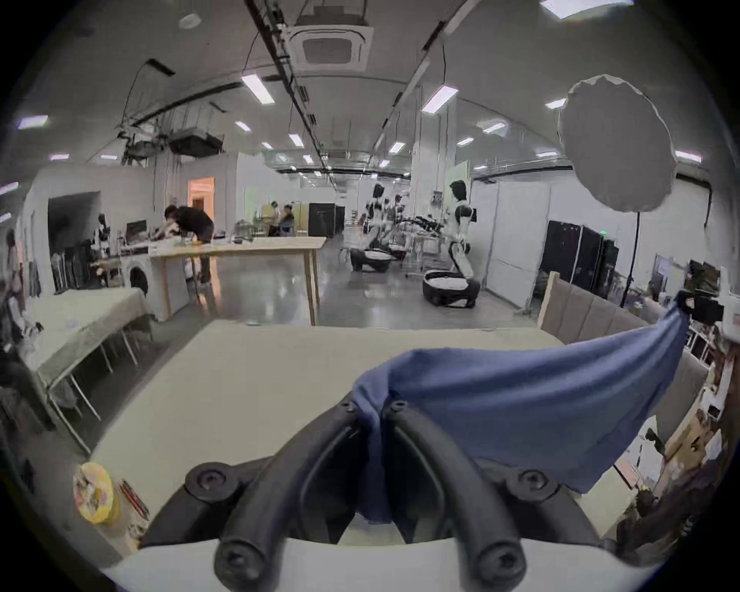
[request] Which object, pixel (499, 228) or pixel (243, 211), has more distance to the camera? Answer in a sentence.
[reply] Pixel (243, 211) is the more distant one.
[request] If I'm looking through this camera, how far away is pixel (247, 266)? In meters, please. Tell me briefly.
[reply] 4.09 meters, roughly.
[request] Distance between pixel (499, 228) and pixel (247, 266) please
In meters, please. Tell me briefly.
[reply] ~4.71 meters
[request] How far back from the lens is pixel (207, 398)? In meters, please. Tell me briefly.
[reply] 0.54 meters from the camera.
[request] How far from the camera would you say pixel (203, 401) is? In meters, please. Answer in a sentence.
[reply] That's 0.53 meters.
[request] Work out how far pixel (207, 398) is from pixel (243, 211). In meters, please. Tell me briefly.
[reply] Straight line: 6.95 meters.
